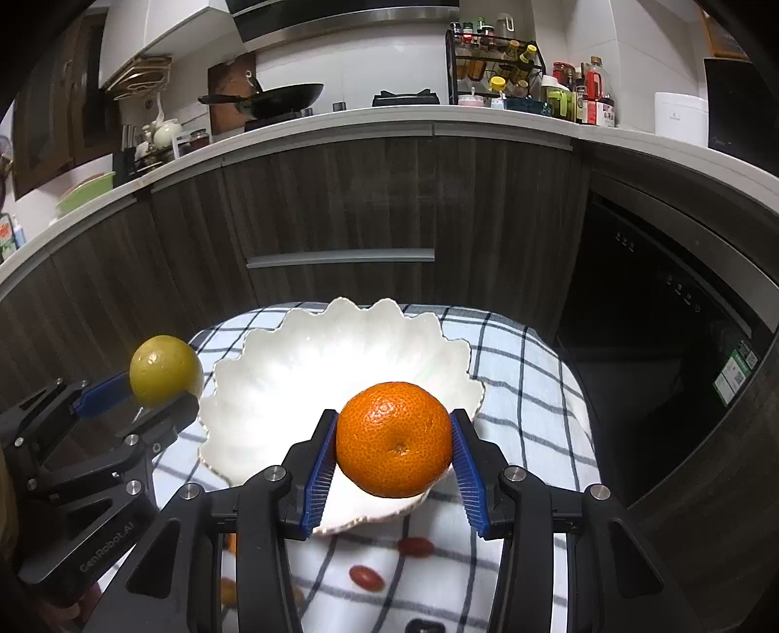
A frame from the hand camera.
If a spotlight sweeping sideways lit the orange near column 394, row 437 first and then the green fruit near column 166, row 369, which way was it moving, right or left? Answer: left
Is the green fruit near column 166, row 369 closer to the right or left edge of the photo? Answer: left
